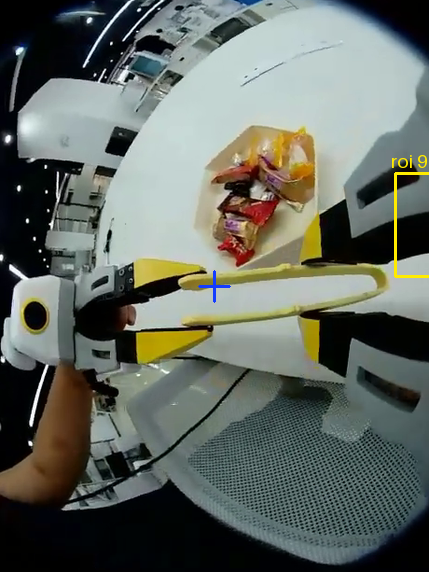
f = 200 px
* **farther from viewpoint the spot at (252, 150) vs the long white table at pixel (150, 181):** The long white table at pixel (150, 181)
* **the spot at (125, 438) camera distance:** 2.972 m
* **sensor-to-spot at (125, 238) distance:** 0.745 m
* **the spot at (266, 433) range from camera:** 0.178 m
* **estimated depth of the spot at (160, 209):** 0.488 m
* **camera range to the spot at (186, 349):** 0.110 m
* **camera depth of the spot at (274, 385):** 0.237 m
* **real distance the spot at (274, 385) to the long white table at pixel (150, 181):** 0.668 m
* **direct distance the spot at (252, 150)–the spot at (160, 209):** 0.326 m
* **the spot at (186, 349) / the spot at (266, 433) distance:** 0.170 m
